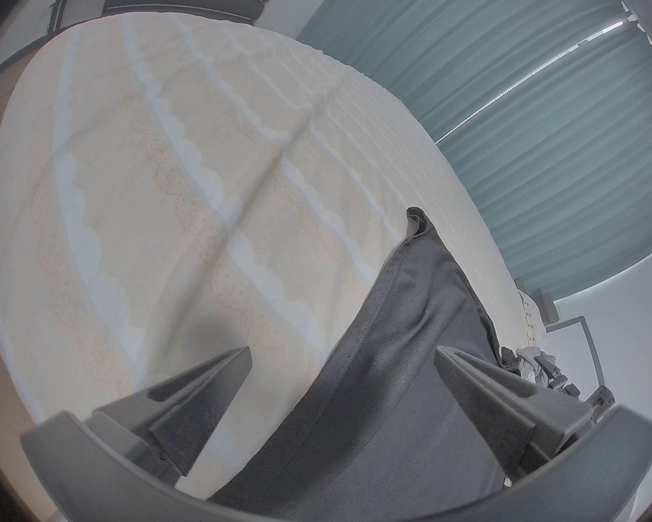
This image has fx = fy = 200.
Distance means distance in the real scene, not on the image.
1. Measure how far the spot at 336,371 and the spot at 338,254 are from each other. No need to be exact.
approximately 3 inches
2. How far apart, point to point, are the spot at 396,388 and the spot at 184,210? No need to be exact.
approximately 7 inches
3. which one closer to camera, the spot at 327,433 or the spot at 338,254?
the spot at 327,433
